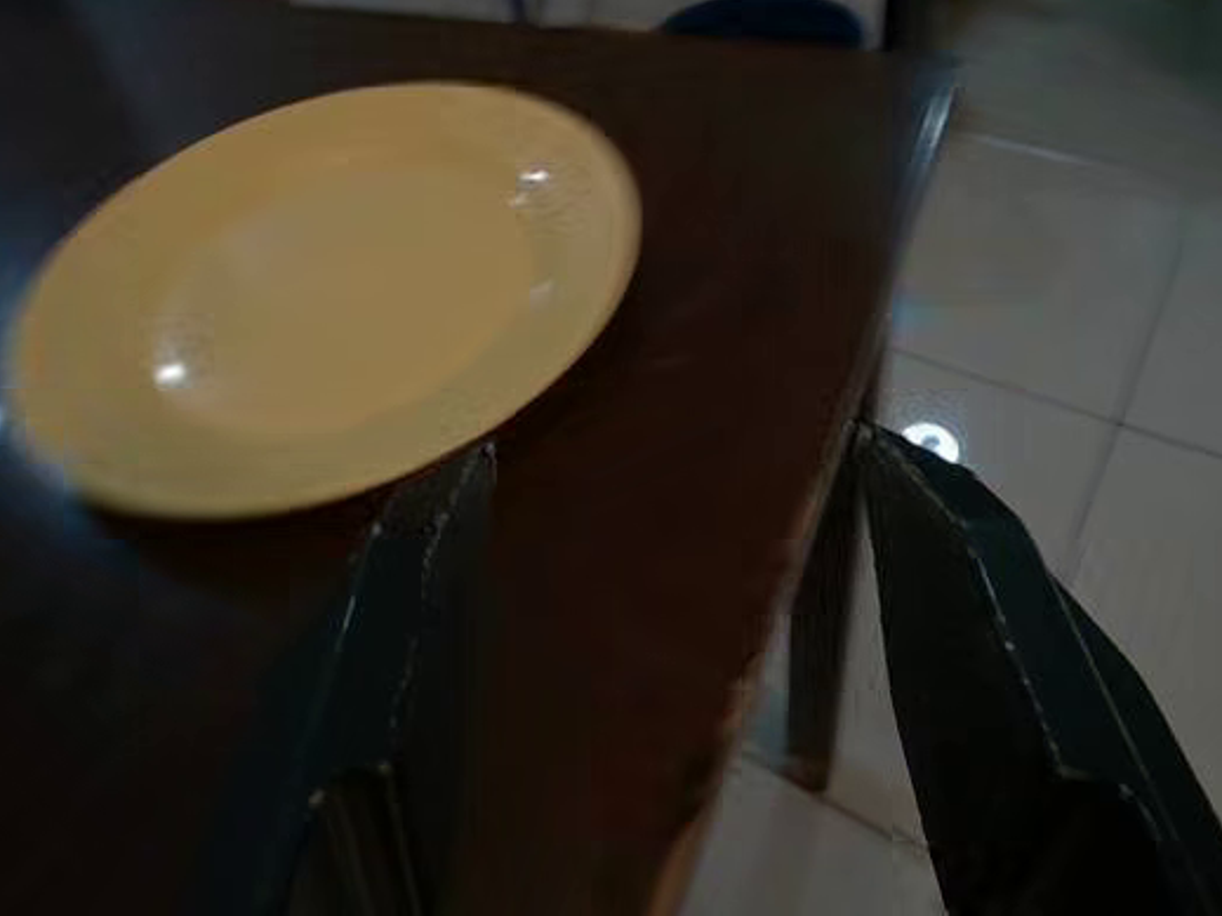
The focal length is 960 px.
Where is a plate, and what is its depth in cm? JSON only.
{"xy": [319, 290], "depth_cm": 35.4}
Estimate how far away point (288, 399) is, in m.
0.321
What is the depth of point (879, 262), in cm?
32.2
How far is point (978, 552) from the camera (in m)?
0.082
